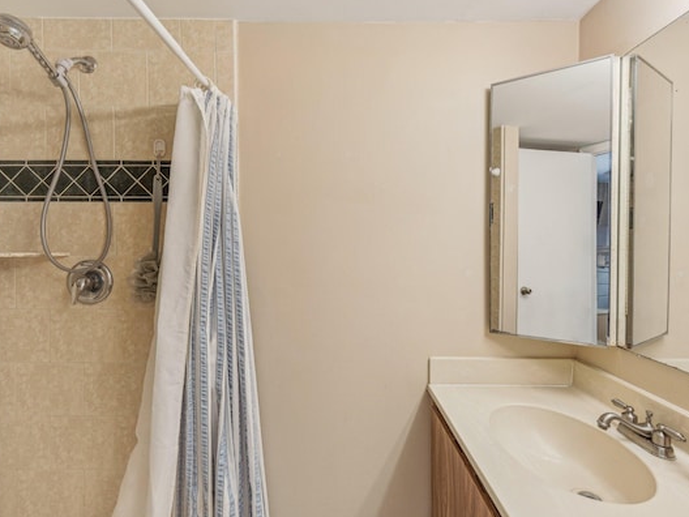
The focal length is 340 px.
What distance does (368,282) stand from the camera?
1.32m

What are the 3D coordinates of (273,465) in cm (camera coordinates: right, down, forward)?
(-27, 79, 130)

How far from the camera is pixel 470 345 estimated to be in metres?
1.32

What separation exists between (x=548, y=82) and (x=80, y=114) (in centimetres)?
165

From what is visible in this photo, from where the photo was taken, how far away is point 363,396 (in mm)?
1316

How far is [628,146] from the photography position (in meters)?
1.07

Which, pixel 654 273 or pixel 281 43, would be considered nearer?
pixel 654 273

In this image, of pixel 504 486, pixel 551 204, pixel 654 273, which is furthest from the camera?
pixel 551 204

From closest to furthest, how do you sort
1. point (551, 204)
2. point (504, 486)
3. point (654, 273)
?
point (504, 486), point (654, 273), point (551, 204)

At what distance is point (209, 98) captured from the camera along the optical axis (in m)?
1.06

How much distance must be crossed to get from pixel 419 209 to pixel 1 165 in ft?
5.10

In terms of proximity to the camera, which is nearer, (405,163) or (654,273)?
(654,273)

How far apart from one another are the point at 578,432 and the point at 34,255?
1.86 metres

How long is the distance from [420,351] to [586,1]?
137 centimetres

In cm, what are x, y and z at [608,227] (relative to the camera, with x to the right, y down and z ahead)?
(85, -10, 110)

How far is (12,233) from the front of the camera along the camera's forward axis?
1261mm

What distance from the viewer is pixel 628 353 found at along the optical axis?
109 centimetres

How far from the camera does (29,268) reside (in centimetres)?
126

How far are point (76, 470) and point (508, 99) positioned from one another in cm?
211

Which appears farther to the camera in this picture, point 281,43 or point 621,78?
point 281,43

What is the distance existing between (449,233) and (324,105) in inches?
26.7

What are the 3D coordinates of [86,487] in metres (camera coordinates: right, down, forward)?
(-0.96, 0.86, 1.26)

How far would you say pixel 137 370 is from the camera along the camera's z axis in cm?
127
